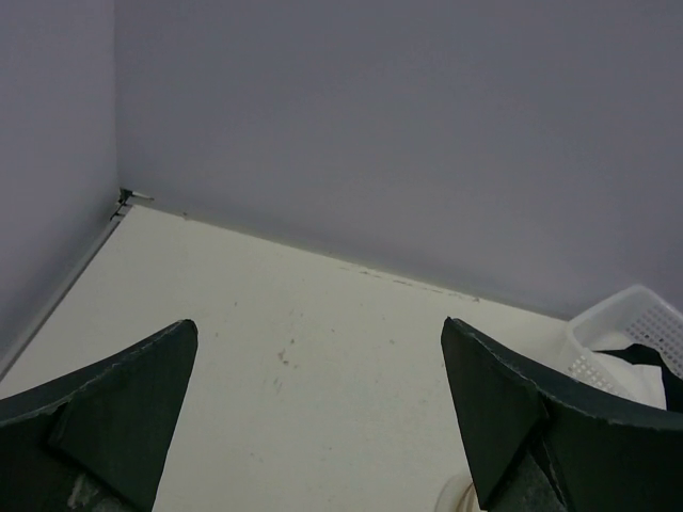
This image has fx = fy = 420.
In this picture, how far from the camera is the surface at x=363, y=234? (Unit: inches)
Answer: 30.9 inches
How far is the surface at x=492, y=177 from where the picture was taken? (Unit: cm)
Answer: 69.9 centimeters
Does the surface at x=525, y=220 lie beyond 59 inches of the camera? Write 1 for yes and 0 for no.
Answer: 0
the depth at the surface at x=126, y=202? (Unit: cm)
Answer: 73.1 centimeters
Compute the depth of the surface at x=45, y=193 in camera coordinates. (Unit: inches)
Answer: 20.4 inches
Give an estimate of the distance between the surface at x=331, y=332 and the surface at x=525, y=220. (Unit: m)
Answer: 0.408 meters
